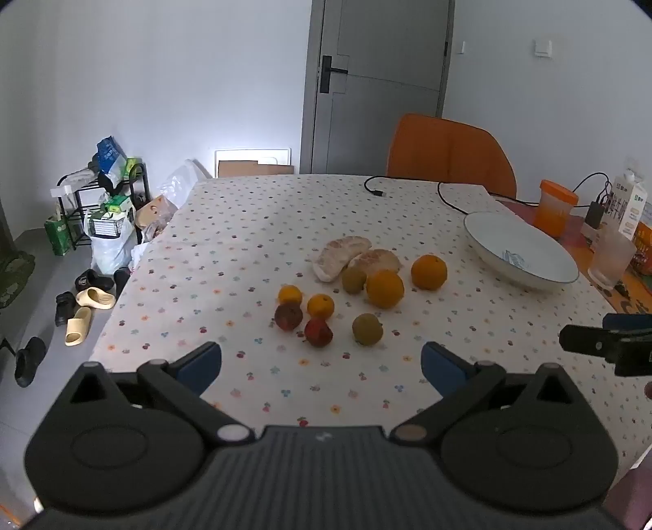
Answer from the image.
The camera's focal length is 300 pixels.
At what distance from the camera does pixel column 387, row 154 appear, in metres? About 1.80 m.
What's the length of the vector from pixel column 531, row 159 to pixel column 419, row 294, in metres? That's roughly 1.17 m.
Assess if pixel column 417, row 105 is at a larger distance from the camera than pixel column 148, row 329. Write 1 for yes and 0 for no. 1
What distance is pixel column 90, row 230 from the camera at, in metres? That's 1.33 m.
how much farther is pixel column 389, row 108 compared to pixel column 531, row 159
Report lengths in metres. Depth difference is 0.61 m.
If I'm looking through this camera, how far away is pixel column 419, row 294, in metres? Close to 0.33 m.
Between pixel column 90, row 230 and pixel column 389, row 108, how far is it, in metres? Around 1.91 m.
